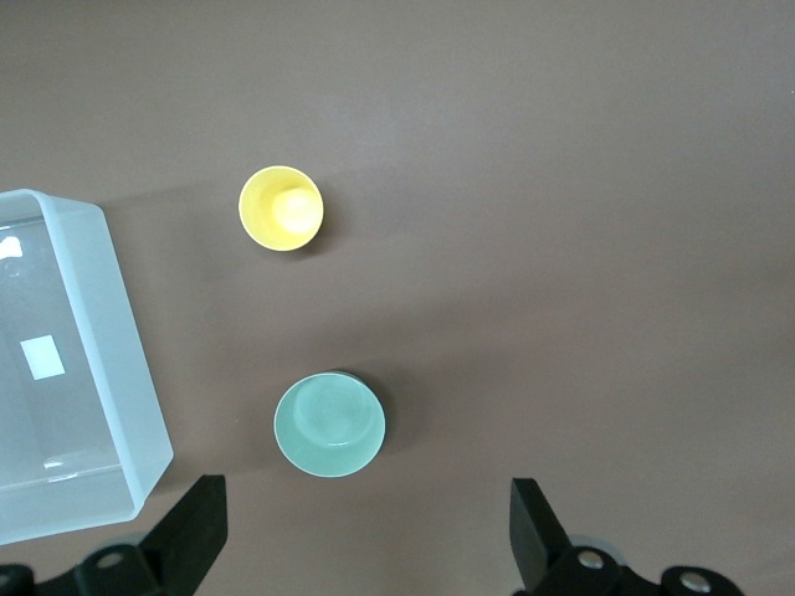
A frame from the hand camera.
Input: Please check if the pale green bowl at column 329, row 425's width goes beyond 7.4 centimetres. (Y/N)
Output: Y
Input: What distance separates the pale green bowl at column 329, row 425 from the yellow cup at column 280, row 205? Say it as you would aloud.
Output: twenty-five centimetres
Input: What's the camera depth reading for the pale green bowl at column 329, row 425? Say it as you would aloud.
Output: fifty-six centimetres
